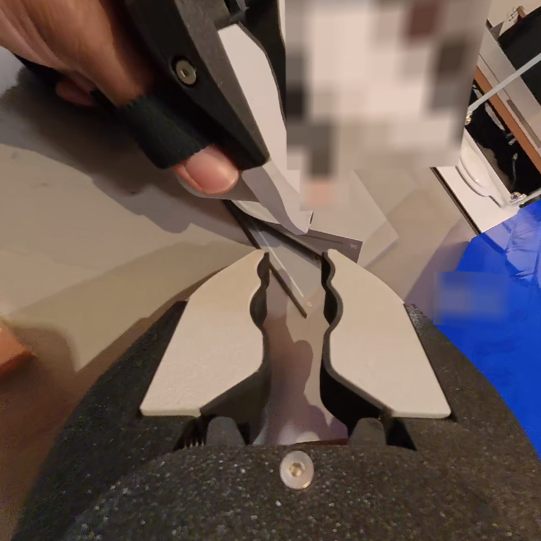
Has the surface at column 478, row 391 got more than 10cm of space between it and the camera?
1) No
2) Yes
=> 1)
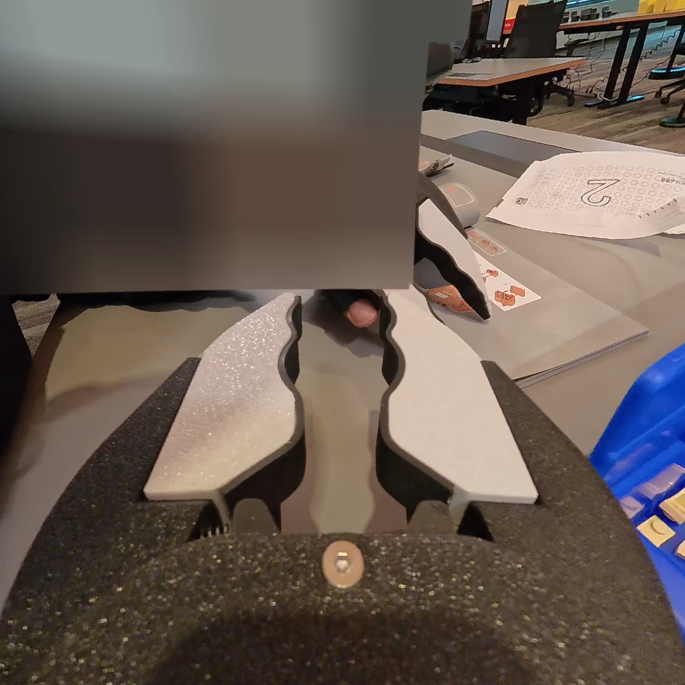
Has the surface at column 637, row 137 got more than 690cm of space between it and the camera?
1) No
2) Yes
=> 1)
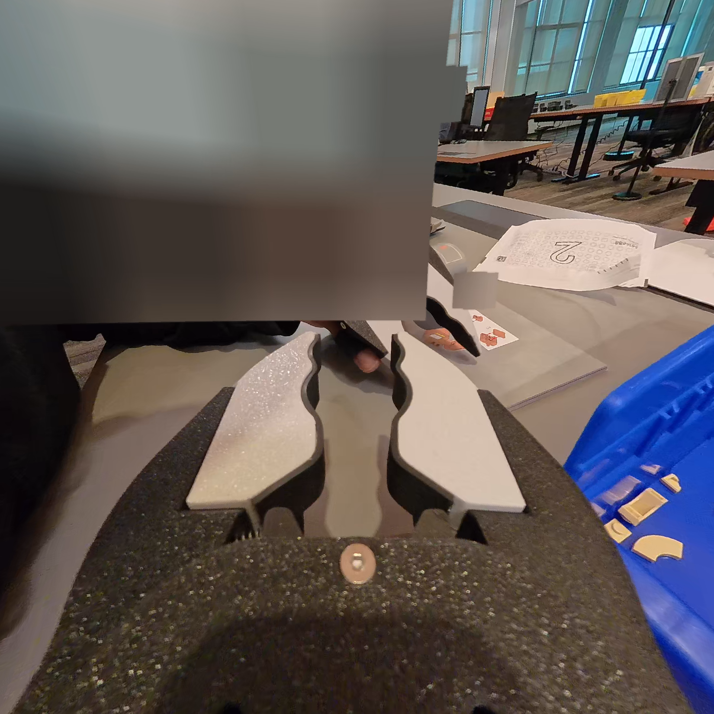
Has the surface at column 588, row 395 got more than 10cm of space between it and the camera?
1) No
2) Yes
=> 2)
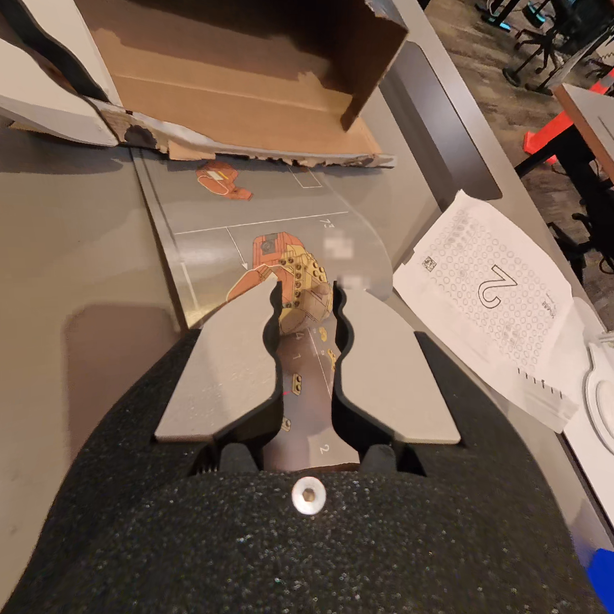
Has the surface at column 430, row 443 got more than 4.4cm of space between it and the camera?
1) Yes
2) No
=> 1)
